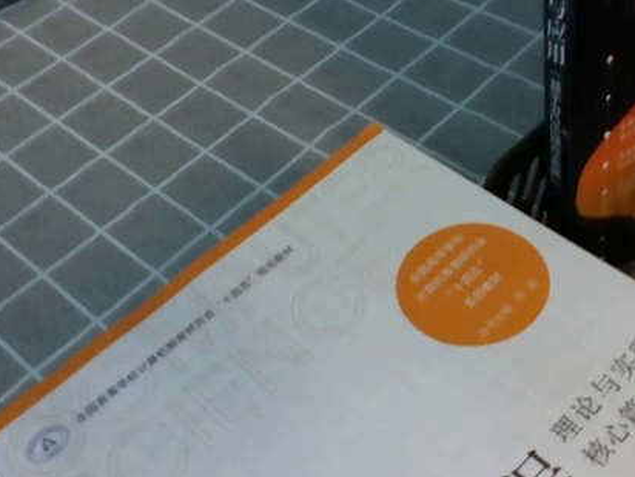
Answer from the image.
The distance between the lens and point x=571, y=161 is 15.2 inches.
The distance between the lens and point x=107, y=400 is 11.9 inches.
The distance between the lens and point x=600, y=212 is 16.4 inches.
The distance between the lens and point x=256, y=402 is 11.6 inches.
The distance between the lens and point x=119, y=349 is 12.4 inches.
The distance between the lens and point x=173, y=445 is 11.4 inches.
